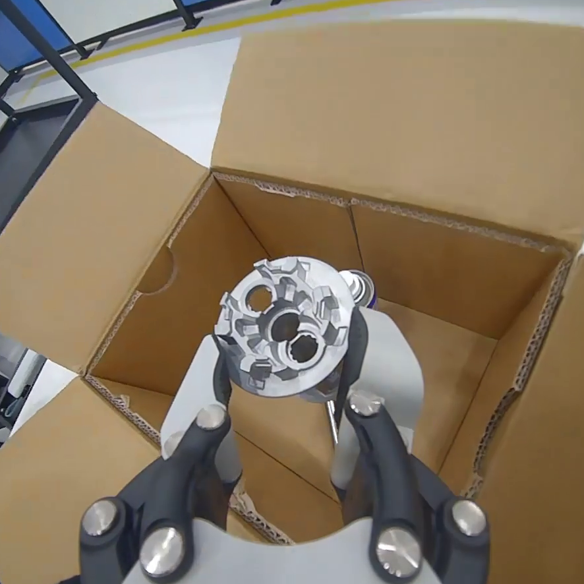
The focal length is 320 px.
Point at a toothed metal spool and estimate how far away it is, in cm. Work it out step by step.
Location: (284, 349)
Opposite edges: (271, 397), (294, 256)
Size in pixels = √((294 − 271)² + (397 − 256)²) = 143 px
Real size ≈ 5.5 cm
Depth = focal length × real size / size in pixels = 320 × 5.5 / 143 = 12.3 cm
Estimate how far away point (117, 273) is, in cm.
28.7
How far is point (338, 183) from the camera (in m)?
0.246
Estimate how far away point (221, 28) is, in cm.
206.1
